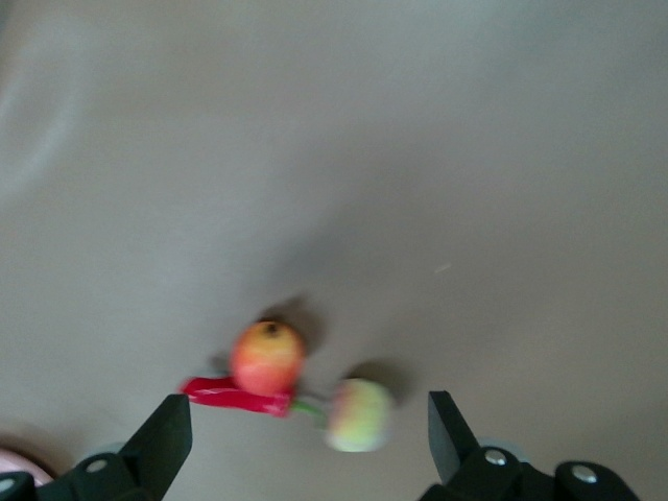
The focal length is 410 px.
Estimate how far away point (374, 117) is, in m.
0.370
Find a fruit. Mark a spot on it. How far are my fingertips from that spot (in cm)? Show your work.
Where the fingertips would meet: pixel (310, 399), depth ≈ 16.4 cm
Fruit: pixel (267, 354), depth ≈ 43.0 cm
Forward = object depth - fingertip depth = 43.0 - 16.4 = 26.6 cm
Right of the fingertips ≈ -6.3 cm
Down from the fingertips ≈ 4.9 cm
Distance = √(forward² + right² + down²) = √(26.6² + (-6.3)² + 4.9²) = 27.8 cm
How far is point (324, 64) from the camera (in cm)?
35.9
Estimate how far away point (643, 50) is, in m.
0.319
